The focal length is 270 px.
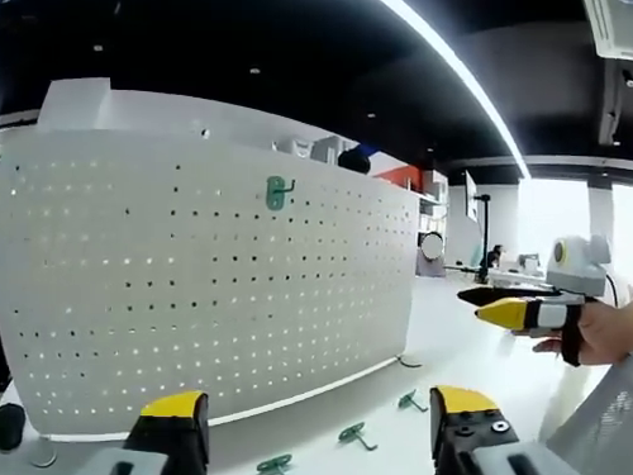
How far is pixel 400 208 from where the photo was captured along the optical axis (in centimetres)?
51.3

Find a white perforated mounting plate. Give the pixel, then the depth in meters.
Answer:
[212, 302], 0.293 meters

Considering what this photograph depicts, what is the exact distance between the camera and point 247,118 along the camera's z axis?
9.195ft

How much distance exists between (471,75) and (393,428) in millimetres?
2716

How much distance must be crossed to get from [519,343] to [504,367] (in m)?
0.215

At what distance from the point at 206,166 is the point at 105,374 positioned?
0.891ft

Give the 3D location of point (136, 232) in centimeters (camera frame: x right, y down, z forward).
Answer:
(-19.1, -1.1, 23.8)

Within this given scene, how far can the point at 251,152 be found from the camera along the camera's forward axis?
31.9 cm

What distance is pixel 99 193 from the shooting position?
0.688 ft

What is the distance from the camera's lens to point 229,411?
0.990 feet

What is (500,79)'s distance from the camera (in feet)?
7.017

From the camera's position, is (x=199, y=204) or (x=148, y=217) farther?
(x=199, y=204)

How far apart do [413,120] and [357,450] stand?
3.897 metres

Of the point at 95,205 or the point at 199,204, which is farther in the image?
the point at 199,204

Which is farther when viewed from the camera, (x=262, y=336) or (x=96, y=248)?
(x=262, y=336)

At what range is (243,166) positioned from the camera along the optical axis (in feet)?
1.028

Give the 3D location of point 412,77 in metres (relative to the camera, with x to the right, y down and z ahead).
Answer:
(1.051, -1.824, 2.491)

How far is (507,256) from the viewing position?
4.026 metres
